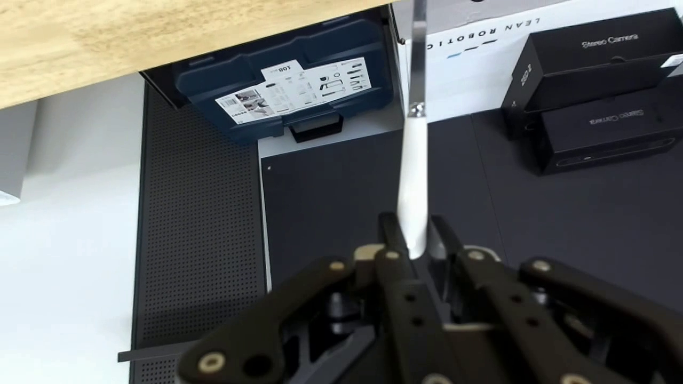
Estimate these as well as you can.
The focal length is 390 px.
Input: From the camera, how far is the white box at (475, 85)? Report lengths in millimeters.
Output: 699 millimeters from the camera.
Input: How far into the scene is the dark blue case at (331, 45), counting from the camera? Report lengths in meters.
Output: About 0.663 meters.
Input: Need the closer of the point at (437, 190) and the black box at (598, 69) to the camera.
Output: The black box at (598, 69) is nearer.
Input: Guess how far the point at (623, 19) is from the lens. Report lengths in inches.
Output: Approximately 22.3 inches.
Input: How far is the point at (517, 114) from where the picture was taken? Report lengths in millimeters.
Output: It's roughly 695 millimeters from the lens.
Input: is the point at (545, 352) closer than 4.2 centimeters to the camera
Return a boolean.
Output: False
